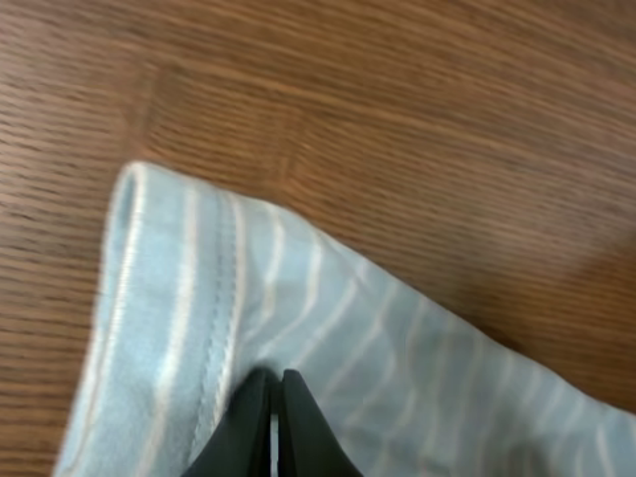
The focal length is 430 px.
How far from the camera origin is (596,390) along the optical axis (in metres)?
0.145

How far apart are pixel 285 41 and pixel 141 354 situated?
0.278ft

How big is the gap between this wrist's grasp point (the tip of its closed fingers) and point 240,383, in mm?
14

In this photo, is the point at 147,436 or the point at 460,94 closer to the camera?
the point at 147,436

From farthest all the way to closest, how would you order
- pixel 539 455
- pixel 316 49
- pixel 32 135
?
pixel 539 455, pixel 316 49, pixel 32 135

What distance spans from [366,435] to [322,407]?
0.049 ft

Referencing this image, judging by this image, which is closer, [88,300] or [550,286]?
[88,300]

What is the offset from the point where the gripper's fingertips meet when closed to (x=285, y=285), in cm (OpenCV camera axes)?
(0.1, -2.2, 1.2)

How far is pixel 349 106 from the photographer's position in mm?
115

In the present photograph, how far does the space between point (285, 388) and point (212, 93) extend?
71 millimetres

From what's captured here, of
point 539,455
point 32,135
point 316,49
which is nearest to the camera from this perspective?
point 32,135

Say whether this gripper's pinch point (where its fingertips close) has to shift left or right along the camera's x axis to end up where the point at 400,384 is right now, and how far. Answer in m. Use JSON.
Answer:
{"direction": "right", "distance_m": 0.032}

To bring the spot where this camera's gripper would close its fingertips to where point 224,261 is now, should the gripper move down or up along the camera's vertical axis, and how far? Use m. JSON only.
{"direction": "up", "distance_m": 0.028}

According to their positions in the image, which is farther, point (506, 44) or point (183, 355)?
point (506, 44)

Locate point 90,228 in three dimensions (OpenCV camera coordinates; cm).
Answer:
(-5.3, -0.2, 9.5)

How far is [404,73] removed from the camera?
12.0cm

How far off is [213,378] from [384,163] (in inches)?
2.80

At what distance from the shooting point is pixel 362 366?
115 mm

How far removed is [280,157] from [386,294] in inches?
1.80

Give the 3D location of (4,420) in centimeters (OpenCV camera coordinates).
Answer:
(-7.1, 4.1, 9.0)

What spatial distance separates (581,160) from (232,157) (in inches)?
4.26

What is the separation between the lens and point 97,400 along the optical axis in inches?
3.70

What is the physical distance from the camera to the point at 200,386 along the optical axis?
0.334ft

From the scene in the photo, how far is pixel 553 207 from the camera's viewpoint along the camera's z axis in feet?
0.450

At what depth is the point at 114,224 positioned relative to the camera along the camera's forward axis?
0.096 meters

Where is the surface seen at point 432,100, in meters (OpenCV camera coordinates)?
(0.032, -0.039, 0.123)

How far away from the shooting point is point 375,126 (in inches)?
4.62
